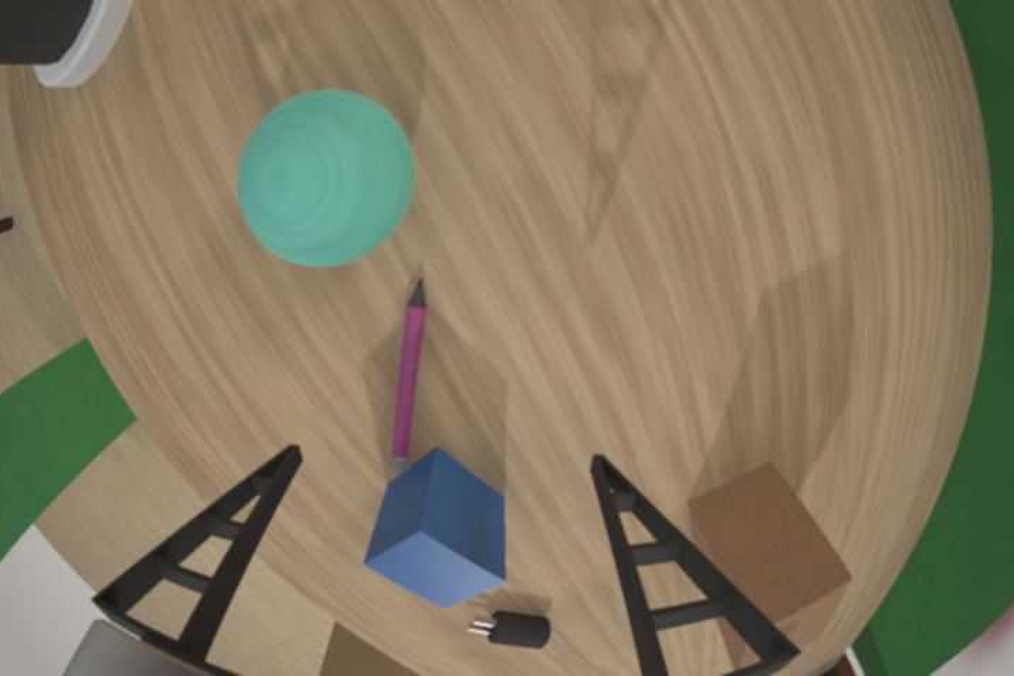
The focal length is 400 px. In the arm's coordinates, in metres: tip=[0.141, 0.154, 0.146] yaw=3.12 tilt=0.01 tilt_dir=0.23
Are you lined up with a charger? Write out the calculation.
Charger: at (513, 628)
Where the gripper would land: (453, 389)
Offset right in the image ≈ 0.035 m
Offset up in the image ≈ -0.185 m
Image right, in the arm's axes = (cos(yaw), sin(yaw)) = (cos(3.12), sin(3.12)) = (-1.000, 0.022)
Image up, in the arm's axes = (-sin(yaw), cos(yaw)) = (-0.022, -1.000)
Move = offset right · image right + offset up · image up = 0.035 · (-1.000, 0.022) + (-0.185) · (-0.022, -1.000) = (-0.031, 0.186) m
Target = tip + move = (0.141, 0.154) + (-0.031, 0.186) = (0.110, 0.340) m
Distance to move = √((-0.031)² + 0.186²) = 0.189 m
Lined up (within 0.02 m)? 0.189 ≥ 0.02, so no
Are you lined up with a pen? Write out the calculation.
Pen: at (409, 376)
Where the gripper would land: (453, 389)
Offset right in the image ≈ -0.017 m
Offset up in the image ≈ 0.010 m
Image right, in the arm's axes = (cos(yaw), sin(yaw)) = (cos(3.12), sin(3.12)) = (-1.000, 0.022)
Image up, in the arm's axes = (-sin(yaw), cos(yaw)) = (-0.022, -1.000)
Move = offset right · image right + offset up · image up = -0.017 · (-1.000, 0.022) + 0.010 · (-0.022, -1.000) = (0.017, -0.010) m
Target = tip + move = (0.141, 0.154) + (0.017, -0.010) = (0.158, 0.144) m
Distance to move = √(0.017² + (-0.010)²) = 0.01972 m
Lined up (within 0.02 m)? 0.01972 < 0.02, so yes
